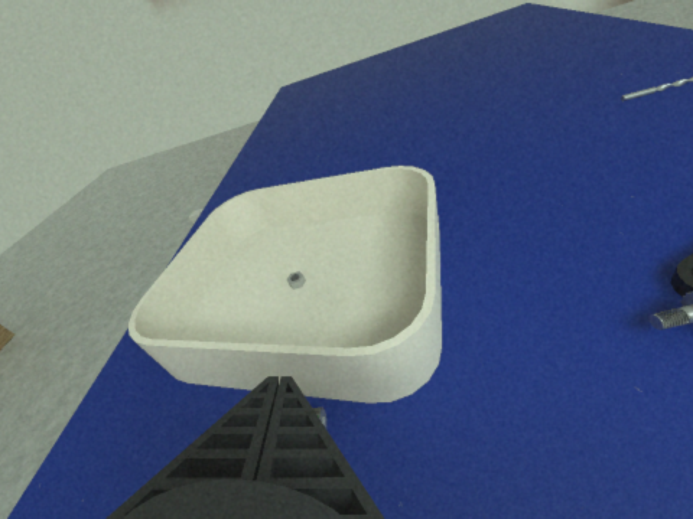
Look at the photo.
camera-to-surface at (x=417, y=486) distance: 22.4 cm
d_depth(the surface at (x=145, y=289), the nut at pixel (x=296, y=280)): 165.1 cm
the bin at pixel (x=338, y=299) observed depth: 36.6 cm
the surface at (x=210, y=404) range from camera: 30.6 cm
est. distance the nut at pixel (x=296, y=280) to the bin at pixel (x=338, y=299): 6.0 cm
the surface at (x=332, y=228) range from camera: 47.3 cm
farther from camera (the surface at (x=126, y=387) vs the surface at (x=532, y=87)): The surface at (x=532, y=87)
